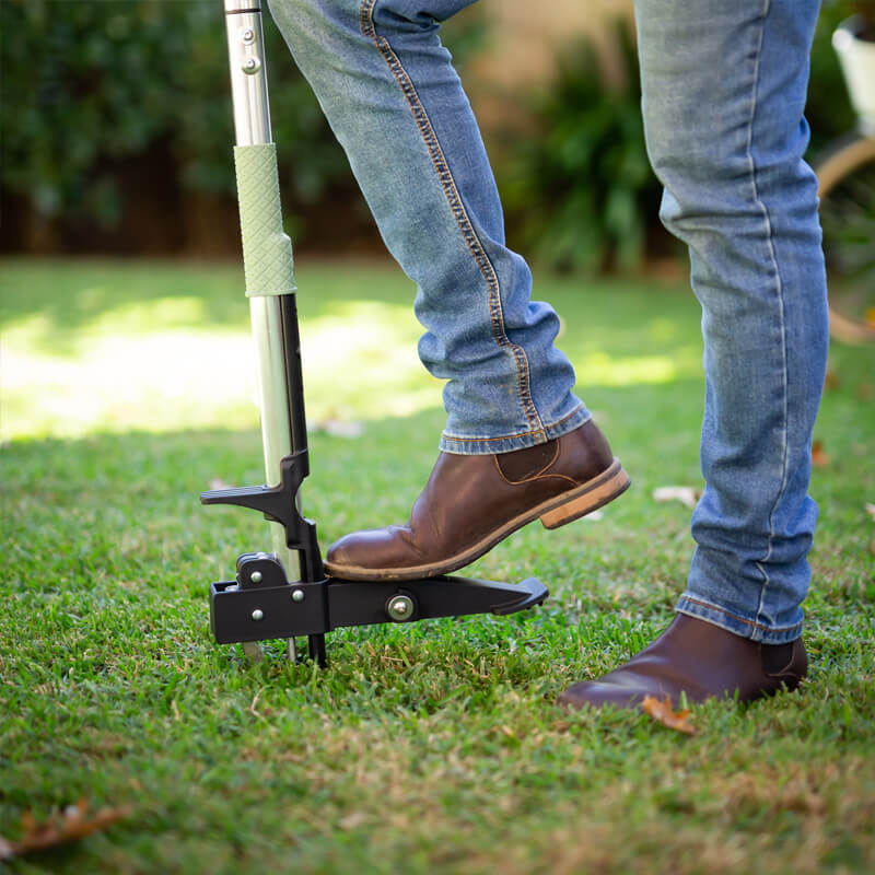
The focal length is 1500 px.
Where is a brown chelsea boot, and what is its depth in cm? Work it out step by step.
Location: (485, 508)
Edge pixels: (327, 571), (611, 455)
Apparent size = sqrt((611 - 327)**2 + (571 - 455)**2) = 307 px
True size ~ 27.8 cm
Depth = focal length * true size / apparent size = 1500 * 27.8 / 307 = 135.8 cm
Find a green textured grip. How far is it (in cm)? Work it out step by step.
Location: (263, 222)
Edge pixels: (253, 146), (271, 294)
Apparent size = sqrt((271 - 253)**2 + (294 - 146)**2) = 149 px
True size ~ 13.4 cm
Depth = focal length * true size / apparent size = 1500 * 13.4 / 149 = 134.9 cm
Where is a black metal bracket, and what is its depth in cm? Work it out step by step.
Location: (318, 593)
Edge pixels: (210, 491), (512, 613)
Apparent size = sqrt((512 - 210)**2 + (613 - 491)**2) = 326 px
True size ~ 29.4 cm
Depth = focal length * true size / apparent size = 1500 * 29.4 / 326 = 135.3 cm
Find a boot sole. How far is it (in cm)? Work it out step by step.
Location: (541, 511)
Edge pixels: (334, 576), (629, 482)
Apparent size = sqrt((629 - 334)**2 + (576 - 482)**2) = 310 px
True size ~ 28.3 cm
Depth = focal length * true size / apparent size = 1500 * 28.3 / 310 = 136.9 cm
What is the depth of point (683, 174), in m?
1.240
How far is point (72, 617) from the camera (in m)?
1.510
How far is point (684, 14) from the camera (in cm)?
119.5
